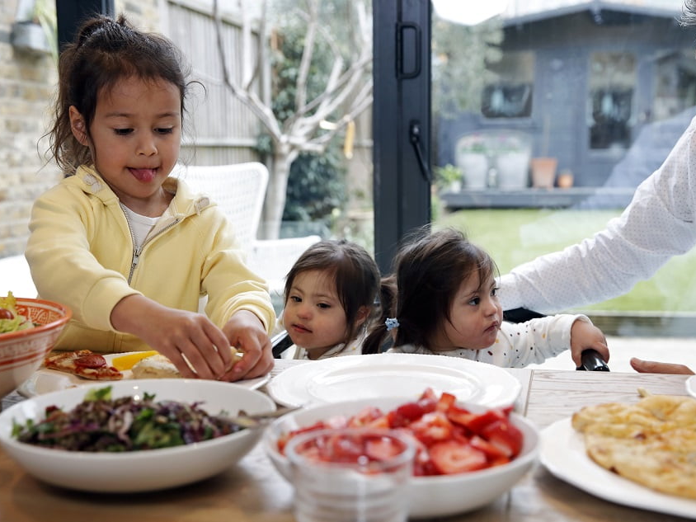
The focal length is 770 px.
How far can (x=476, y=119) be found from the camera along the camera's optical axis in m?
3.05

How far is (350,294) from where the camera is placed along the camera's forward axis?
2.03 metres

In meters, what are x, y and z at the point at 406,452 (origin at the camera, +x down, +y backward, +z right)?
(0.17, -0.68, 0.05)

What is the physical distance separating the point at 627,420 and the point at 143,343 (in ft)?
3.61

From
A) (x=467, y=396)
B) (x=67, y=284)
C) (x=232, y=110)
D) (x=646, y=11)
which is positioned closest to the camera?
(x=467, y=396)

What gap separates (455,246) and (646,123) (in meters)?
1.46

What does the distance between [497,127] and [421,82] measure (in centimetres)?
41

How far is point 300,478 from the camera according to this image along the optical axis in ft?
2.21

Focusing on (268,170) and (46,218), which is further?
(268,170)

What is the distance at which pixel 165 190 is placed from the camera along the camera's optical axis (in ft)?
6.38

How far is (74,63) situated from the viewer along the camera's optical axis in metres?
1.77

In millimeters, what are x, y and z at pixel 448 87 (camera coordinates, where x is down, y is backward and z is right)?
(-676, -2994, 391)

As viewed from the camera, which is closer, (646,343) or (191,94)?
(191,94)

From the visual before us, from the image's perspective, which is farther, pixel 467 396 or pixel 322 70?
pixel 322 70

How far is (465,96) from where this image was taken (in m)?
3.01

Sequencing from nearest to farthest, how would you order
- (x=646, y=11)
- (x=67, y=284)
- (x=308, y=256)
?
(x=67, y=284) < (x=308, y=256) < (x=646, y=11)

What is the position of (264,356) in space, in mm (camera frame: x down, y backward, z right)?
(165, -1325, -144)

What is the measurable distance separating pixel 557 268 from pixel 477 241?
1.05m

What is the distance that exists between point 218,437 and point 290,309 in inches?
44.1

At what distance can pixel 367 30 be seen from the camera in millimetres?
3109

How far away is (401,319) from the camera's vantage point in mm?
1994

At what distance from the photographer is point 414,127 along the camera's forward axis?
9.45 ft

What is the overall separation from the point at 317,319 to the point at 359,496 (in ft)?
4.46
